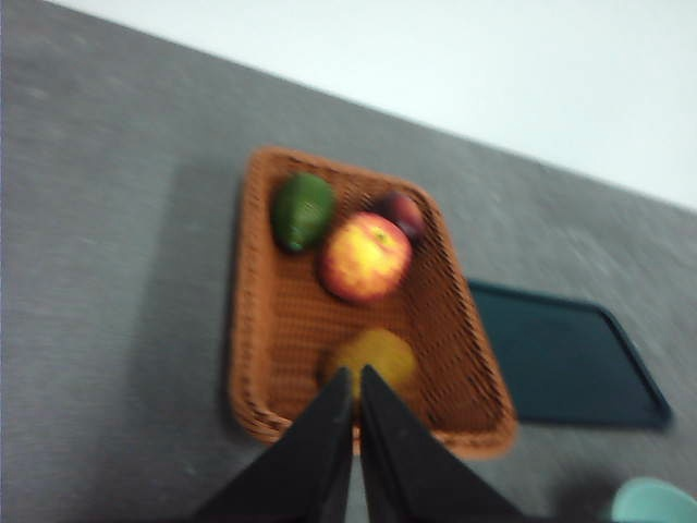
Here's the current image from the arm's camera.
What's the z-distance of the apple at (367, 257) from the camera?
~0.389 m

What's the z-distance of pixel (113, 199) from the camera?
~0.421 m

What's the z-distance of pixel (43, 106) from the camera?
~0.469 m

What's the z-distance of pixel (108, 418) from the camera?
~0.299 m

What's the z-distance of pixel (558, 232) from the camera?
~0.712 m

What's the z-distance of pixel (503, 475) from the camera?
~0.383 m

